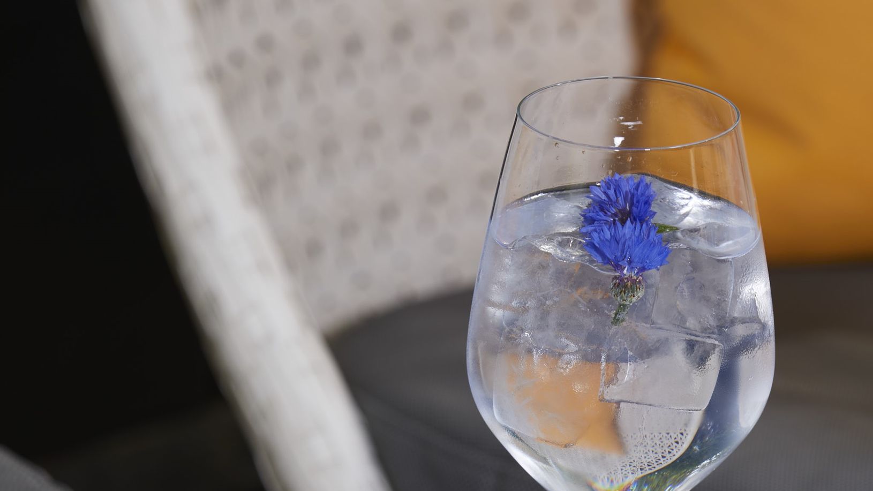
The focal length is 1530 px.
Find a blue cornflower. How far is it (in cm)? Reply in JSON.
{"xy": [623, 235], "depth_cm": 43.3}
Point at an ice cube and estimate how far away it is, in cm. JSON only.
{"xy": [660, 368], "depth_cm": 45.2}
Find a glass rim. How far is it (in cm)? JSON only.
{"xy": [640, 79], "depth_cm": 50.9}
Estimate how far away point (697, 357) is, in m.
0.456
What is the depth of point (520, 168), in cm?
47.3
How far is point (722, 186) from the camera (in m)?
0.467
